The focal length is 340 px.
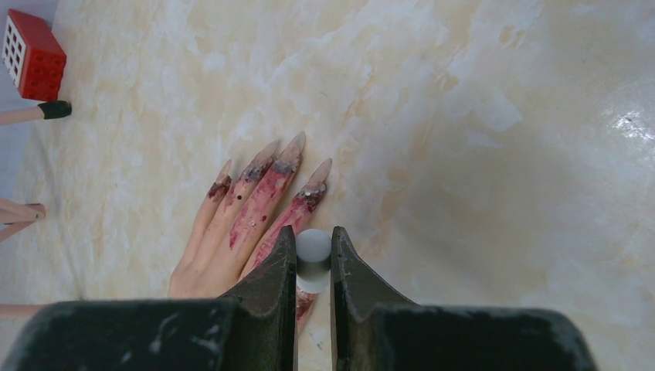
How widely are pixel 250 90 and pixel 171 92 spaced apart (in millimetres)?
91

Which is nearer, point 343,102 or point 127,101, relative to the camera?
point 343,102

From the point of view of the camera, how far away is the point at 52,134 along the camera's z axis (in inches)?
16.49

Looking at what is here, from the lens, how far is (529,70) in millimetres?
127

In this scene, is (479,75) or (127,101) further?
(127,101)

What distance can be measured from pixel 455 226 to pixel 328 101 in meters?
0.091

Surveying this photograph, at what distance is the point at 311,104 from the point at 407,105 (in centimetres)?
5.6

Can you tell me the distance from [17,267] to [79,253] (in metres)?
0.261

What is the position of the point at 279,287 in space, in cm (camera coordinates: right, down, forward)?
(-1.2, 2.5, 8.3)

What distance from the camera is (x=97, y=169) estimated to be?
34.7cm

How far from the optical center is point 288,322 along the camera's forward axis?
0.078m

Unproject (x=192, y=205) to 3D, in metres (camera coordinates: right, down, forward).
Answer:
(-0.103, 0.014, 0.254)

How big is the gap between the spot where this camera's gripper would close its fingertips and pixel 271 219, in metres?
0.048

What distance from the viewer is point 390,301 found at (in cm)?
7.4

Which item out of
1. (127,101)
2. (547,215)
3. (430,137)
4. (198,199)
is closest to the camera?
(547,215)

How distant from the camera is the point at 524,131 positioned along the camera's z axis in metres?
0.129

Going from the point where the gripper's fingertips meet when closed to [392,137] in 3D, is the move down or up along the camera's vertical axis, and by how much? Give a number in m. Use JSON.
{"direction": "up", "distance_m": 0.044}

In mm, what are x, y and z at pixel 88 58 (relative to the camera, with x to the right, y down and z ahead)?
(-254, -137, 350)

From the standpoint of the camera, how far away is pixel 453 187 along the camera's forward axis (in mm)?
145

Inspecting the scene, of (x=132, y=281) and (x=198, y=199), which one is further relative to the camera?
(x=132, y=281)

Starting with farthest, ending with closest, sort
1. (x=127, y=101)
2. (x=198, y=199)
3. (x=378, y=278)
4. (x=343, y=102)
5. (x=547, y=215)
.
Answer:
1. (x=127, y=101)
2. (x=198, y=199)
3. (x=343, y=102)
4. (x=547, y=215)
5. (x=378, y=278)

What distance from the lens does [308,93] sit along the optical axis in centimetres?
18.8

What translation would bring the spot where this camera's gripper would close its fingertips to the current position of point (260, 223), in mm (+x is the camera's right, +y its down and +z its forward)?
(-32, -1, 31)

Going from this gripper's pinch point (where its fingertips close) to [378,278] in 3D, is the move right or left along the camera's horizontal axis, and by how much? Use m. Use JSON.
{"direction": "right", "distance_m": 0.018}

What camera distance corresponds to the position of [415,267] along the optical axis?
6.13 inches

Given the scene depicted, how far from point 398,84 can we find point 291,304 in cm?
11.5
